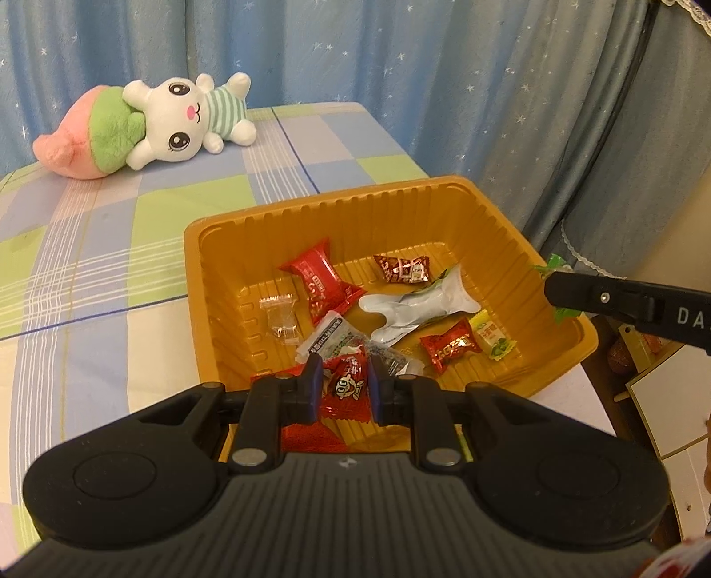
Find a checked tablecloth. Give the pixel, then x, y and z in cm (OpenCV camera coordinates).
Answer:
(111, 249), at (-25.9, -3.5, 29.7)

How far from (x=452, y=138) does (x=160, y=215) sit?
2.378 feet

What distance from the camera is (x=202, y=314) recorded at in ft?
0.630

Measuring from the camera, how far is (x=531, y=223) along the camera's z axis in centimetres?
118.4

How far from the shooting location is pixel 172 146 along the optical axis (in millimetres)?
373

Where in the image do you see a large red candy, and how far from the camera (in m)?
(321, 280), 0.261 m

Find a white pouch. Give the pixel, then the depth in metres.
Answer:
(422, 307), 0.261 metres

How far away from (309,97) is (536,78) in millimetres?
742

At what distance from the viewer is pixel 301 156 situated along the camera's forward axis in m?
0.436

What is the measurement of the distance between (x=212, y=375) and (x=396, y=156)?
15.96 inches

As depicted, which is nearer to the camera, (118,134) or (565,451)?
(565,451)

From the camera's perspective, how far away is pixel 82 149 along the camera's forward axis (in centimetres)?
30.1

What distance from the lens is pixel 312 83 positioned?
23.05 inches

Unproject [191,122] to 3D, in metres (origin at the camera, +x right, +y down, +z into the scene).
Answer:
(-0.209, -0.213, 0.371)

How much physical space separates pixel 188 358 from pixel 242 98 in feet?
1.266

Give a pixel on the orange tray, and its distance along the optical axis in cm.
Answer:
(196, 249), 22.6 cm

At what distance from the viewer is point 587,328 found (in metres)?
0.209

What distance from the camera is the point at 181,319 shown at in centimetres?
25.8

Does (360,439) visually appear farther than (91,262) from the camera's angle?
No

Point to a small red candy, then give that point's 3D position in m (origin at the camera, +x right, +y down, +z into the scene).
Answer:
(450, 347), at (0.080, 0.051, 0.247)

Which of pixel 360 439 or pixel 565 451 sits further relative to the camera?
pixel 360 439

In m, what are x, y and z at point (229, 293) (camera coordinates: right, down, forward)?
(-0.099, 0.009, 0.267)

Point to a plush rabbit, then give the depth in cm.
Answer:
(178, 120), 35.9 cm
